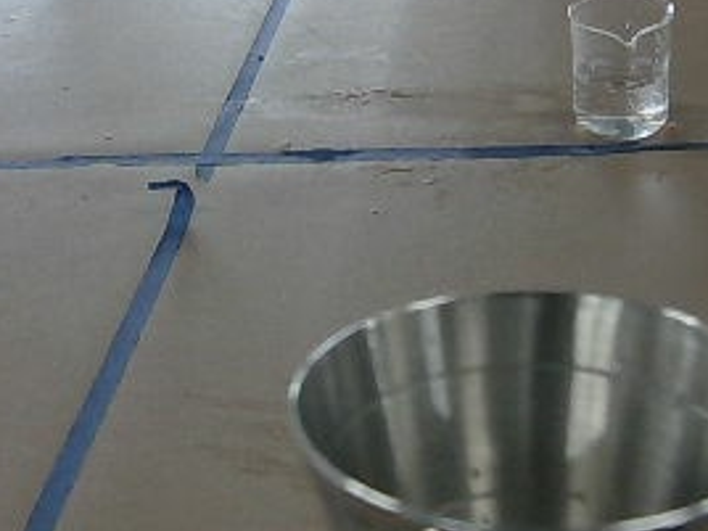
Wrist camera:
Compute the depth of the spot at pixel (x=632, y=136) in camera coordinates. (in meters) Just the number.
0.583
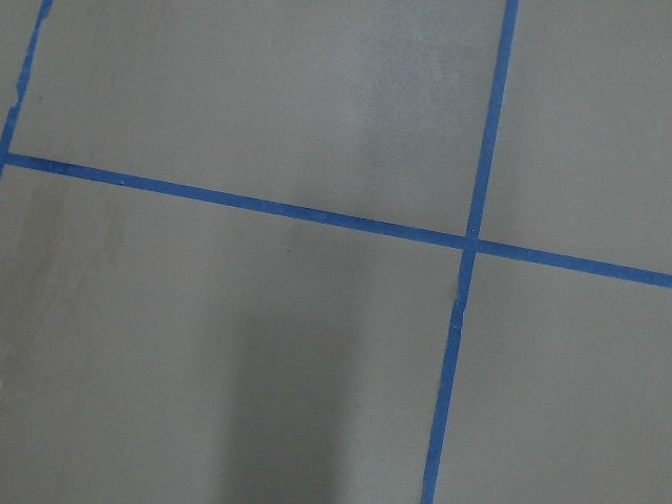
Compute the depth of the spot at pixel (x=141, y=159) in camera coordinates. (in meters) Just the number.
0.408
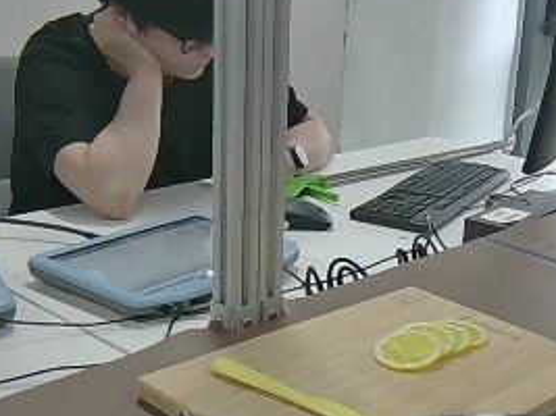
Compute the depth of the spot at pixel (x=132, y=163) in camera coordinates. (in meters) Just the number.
1.548
